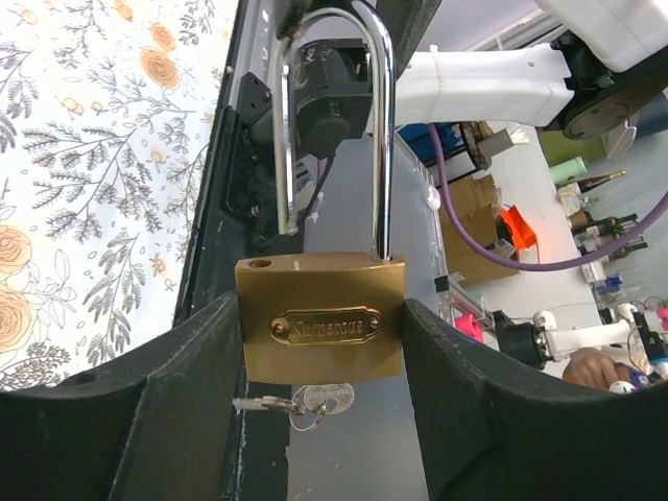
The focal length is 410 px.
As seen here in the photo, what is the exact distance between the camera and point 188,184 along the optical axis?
1.174 feet

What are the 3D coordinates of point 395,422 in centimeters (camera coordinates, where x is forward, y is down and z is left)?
(51.3, 21.1, -8.7)

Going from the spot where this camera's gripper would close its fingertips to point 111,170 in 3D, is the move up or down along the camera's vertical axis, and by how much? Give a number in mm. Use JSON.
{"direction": "up", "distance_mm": 80}

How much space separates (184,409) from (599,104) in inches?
17.18

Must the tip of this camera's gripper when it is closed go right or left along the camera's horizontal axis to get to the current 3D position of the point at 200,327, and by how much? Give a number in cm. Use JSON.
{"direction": "left", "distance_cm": 3.1}

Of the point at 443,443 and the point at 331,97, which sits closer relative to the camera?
the point at 443,443

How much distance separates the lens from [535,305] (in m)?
2.16

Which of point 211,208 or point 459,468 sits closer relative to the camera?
point 459,468

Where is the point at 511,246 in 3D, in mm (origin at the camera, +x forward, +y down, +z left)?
(1975, -36, -901)

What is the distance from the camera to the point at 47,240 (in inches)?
9.92

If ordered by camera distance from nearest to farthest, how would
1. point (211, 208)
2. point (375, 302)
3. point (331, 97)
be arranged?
point (375, 302)
point (331, 97)
point (211, 208)

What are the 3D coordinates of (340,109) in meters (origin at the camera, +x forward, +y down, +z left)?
(0.357, -0.127, -0.013)

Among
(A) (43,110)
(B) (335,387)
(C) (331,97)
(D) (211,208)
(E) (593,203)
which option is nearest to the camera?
(B) (335,387)

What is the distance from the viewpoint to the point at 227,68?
45.5 centimetres

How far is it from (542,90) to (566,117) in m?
0.04

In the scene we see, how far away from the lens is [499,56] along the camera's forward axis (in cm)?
38.1

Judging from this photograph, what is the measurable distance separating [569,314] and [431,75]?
211.5cm

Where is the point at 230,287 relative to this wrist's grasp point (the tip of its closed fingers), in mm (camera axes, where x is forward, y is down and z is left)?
(212, 11, 83)

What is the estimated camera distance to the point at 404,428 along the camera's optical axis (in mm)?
526

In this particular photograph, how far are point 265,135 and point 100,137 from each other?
0.517ft

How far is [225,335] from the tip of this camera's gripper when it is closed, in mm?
44

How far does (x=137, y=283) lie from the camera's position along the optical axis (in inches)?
11.45

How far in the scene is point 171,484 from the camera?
3.03 inches

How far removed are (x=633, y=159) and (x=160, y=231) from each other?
2657 millimetres

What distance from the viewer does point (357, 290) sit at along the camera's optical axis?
0.14m

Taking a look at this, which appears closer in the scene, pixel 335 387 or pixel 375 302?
pixel 375 302

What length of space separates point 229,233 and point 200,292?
6.9 cm
